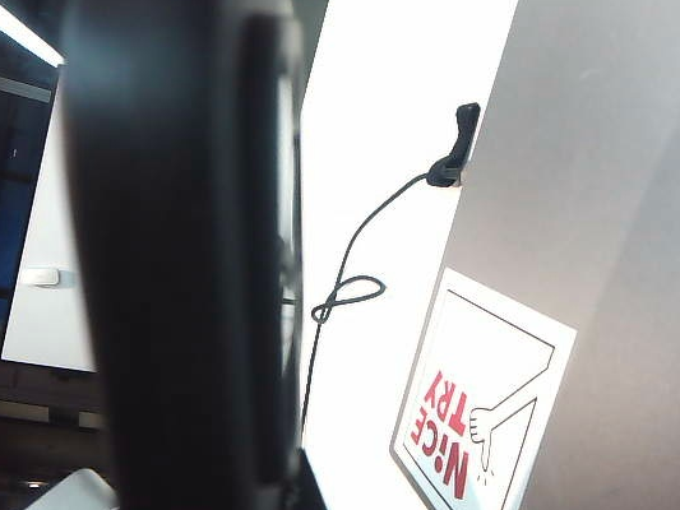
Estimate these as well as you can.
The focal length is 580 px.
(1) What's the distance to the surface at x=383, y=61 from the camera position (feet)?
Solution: 1.6
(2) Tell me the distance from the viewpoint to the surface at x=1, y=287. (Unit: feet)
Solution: 13.6
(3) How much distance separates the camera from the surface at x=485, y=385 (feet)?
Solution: 0.7
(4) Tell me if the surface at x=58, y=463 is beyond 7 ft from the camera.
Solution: yes
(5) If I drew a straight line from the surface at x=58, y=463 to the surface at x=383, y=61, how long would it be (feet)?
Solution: 17.1
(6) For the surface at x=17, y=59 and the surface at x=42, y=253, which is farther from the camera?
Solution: surface at x=17, y=59
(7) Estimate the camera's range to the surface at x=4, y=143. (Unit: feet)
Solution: 13.6
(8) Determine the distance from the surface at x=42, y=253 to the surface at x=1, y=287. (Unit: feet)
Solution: 7.3
